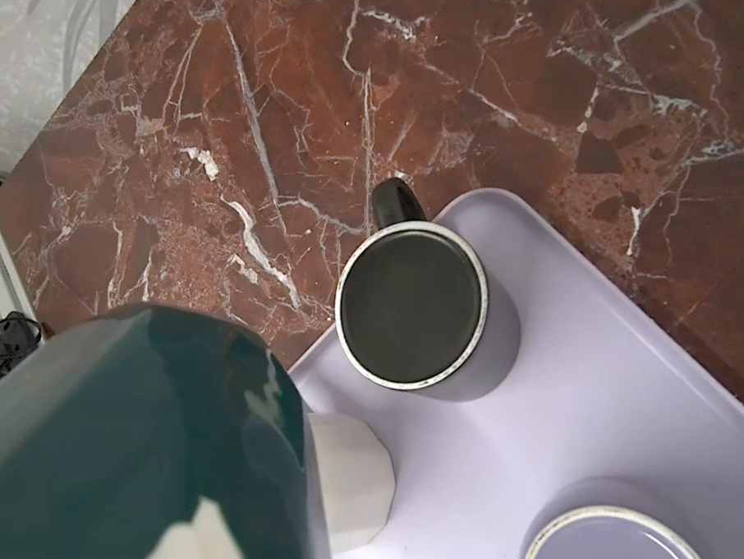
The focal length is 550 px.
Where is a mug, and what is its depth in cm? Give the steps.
Pixel: (426, 319)
Edge pixels: (357, 368), (472, 249)
Span in the image = sqrt((472 - 357)^2 + (368 - 249)^2) = 165 px
Physical span ≈ 7.9 cm
Distance = focal length * physical span / span in the image = 550 * 7.9 / 165 = 26.3 cm
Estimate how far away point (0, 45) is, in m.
0.601
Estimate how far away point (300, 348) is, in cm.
41.5
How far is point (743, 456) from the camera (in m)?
0.279
